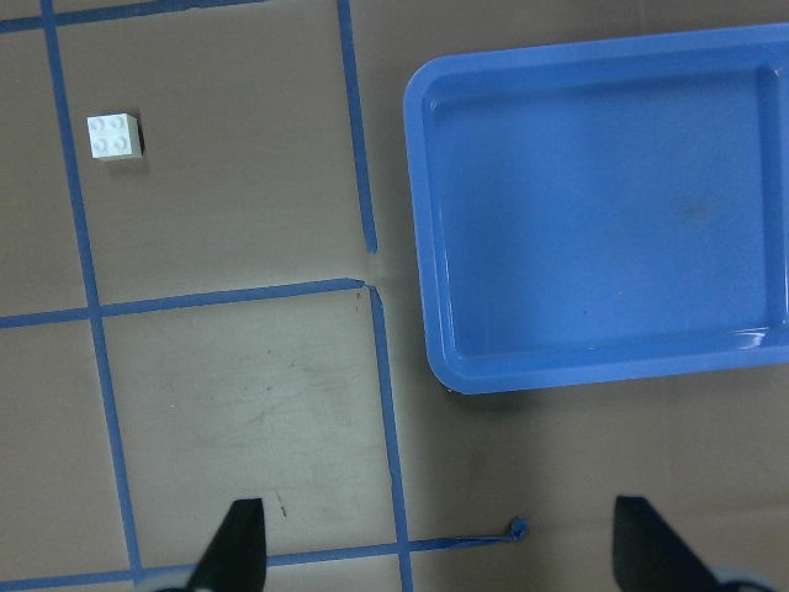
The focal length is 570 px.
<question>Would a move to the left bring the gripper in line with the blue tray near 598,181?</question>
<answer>No</answer>
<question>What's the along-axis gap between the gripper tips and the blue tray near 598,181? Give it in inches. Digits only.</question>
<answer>13.1</answer>
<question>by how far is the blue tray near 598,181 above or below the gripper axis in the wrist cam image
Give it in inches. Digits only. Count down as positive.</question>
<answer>-4.6</answer>
